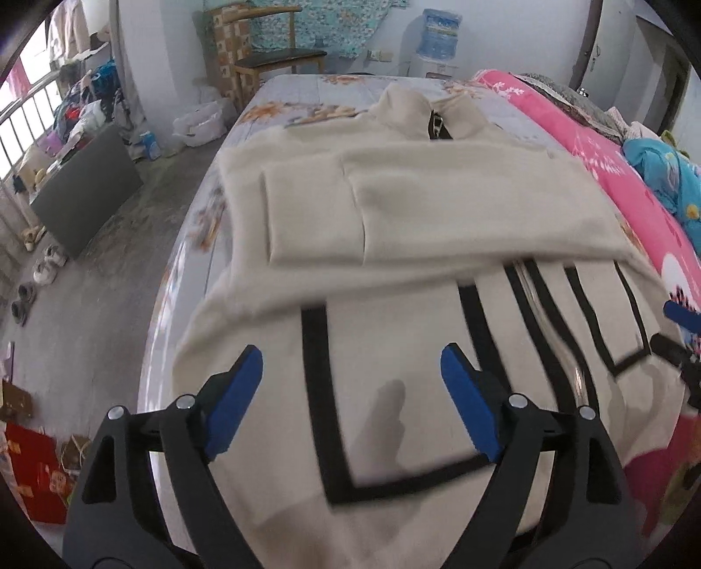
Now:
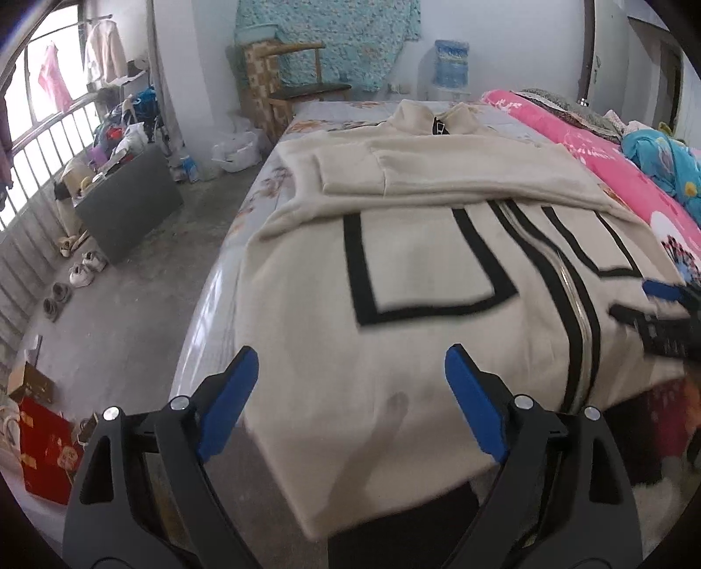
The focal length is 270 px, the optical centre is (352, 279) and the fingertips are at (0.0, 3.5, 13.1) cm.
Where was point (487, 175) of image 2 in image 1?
[504, 222]
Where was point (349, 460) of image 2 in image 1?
out of view
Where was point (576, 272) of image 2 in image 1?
[590, 374]
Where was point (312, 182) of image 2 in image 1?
[256, 240]
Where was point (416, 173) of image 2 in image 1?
[410, 221]
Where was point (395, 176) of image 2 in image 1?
[381, 228]
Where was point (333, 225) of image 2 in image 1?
[287, 325]
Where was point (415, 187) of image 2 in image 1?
[408, 252]
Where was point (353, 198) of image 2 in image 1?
[317, 273]
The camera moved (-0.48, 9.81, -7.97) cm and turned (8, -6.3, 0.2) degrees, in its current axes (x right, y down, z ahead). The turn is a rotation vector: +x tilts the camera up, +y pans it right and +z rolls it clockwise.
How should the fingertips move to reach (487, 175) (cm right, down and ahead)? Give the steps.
In image 1: (504, 222)
Lens distortion: too large to triangulate
Depth by eye ~ 27.2 cm
Right of the camera ~ 15.9 cm
Down from the camera ~ -12.3 cm
Offset = (right, down, depth) - fingertips = (15.9, -12.3, 27.2) - (0.0, 3.5, 13.1) = (15.9, -15.8, 14.1) cm
Would the fingertips close on that exact spot? no
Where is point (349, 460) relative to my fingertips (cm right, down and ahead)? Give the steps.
In image 1: out of view, so can't triangulate
Depth by eye ~ 12.0 cm
Right of the camera ~ -0.2 cm
Down from the camera ~ 9.6 cm
Offset = (right, down, depth) - fingertips = (-0.2, 9.6, 12.0) - (0.0, 3.5, 13.1) = (-0.2, 6.1, -1.1) cm
Would the fingertips close on that exact spot? no
